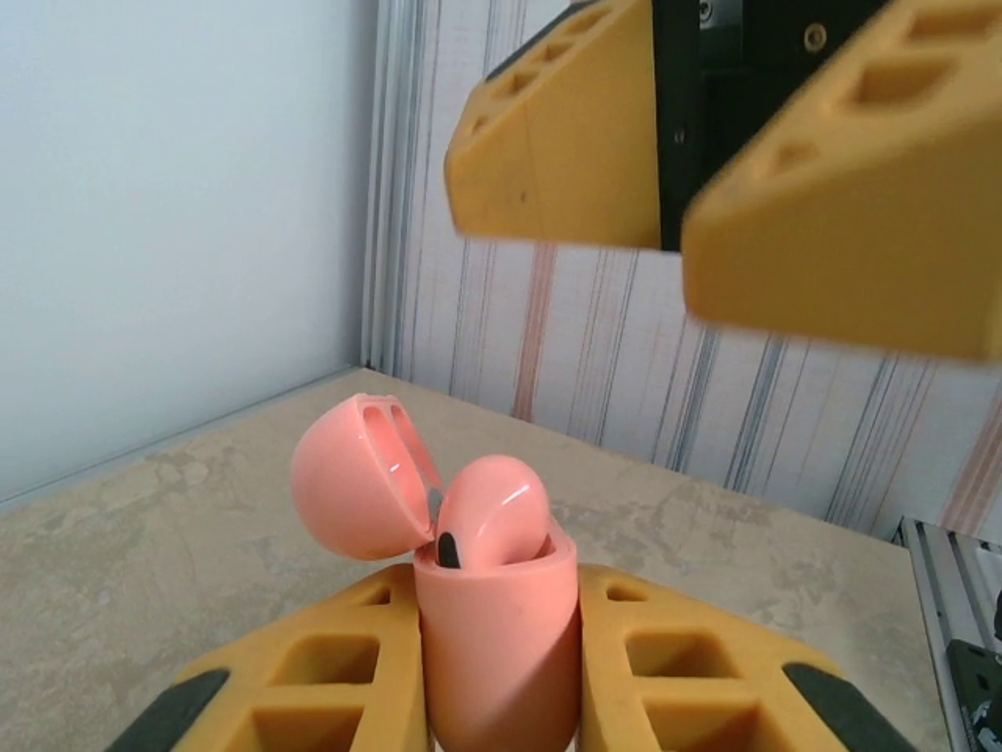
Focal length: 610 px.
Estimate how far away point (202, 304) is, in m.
0.739
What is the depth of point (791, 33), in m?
0.128
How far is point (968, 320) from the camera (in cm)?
7.1
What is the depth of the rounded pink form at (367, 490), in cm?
8.4
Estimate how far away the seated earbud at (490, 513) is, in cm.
8.3
